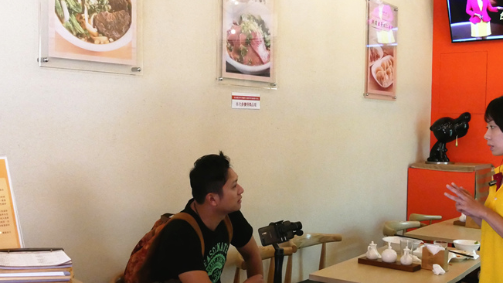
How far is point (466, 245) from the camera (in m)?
3.744
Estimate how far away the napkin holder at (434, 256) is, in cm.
320.2
